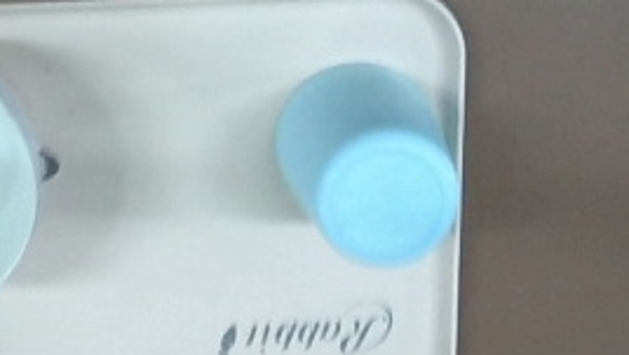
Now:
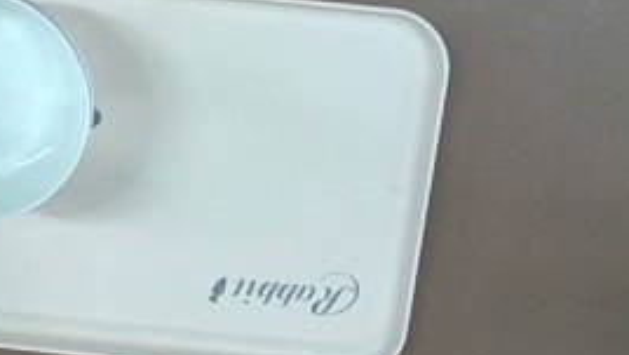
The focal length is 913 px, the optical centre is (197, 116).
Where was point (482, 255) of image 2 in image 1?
[531, 256]
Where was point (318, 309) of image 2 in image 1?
[347, 347]
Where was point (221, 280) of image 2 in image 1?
[230, 330]
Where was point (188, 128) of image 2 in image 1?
[164, 161]
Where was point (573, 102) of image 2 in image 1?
[618, 63]
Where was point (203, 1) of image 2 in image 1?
[157, 9]
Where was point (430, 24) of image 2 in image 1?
out of view
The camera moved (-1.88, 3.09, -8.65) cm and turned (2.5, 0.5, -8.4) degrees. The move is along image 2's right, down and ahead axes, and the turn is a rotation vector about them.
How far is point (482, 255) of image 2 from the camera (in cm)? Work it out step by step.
Match in image 1: (531, 256)
Lens distortion: small
With the camera's turn undone = (531, 256) rotated by (-2.5, -0.5, 8.4) degrees = (498, 344)
Disparity in y = 344 − 255 = 89 px
Pixels from centre = 344 − 116 = 228 px
Depth = (focal length × move down − pixels from centre × move ahead) / disparity = (913 × 3.09 − 228 × (-8.65)) / 89 = (2821.17 − (-1972.2)) / 89 = 4793.37 / 89 = 53.9 cm
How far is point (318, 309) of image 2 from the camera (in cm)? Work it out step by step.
Match in image 1: (347, 347)
Lens distortion: small
With the camera's turn undone = (347, 347) rotated by (-2.5, -0.5, 8.4) degrees = (302, 409)
Disparity in y = 409 − 309 = 100 px
Pixels from centre = 409 − 116 = 293 px
Depth = (focal length × move down − pixels from centre × move ahead) / disparity = (913 × 3.09 − 293 × (-8.65)) / 100 = (2821.17 − (-2534.45)) / 100 = 5355.62 / 100 = 53.6 cm
